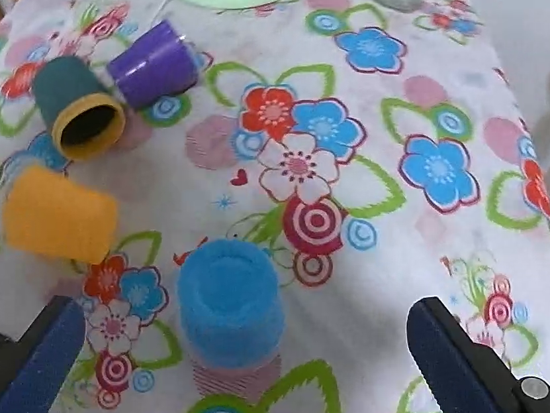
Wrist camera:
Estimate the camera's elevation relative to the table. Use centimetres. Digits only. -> 28.1
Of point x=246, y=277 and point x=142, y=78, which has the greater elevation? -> point x=246, y=277
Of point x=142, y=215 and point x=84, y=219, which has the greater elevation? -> point x=84, y=219
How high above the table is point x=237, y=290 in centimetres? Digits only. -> 7.8
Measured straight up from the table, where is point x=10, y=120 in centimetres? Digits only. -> 0.0
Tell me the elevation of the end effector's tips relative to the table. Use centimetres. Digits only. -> 15.3
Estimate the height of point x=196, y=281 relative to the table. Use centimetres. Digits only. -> 7.8
